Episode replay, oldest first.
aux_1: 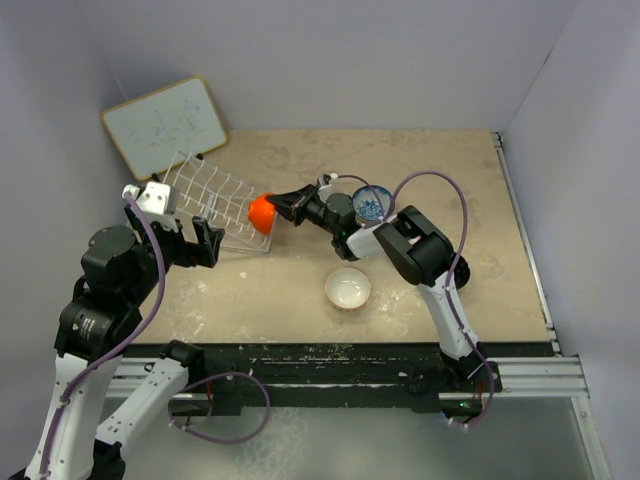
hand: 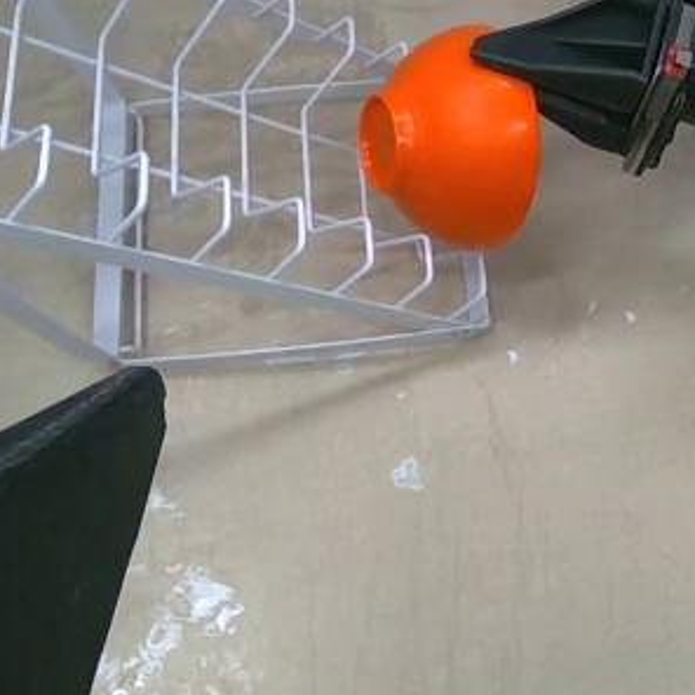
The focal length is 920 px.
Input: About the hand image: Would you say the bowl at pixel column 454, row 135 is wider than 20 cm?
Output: No
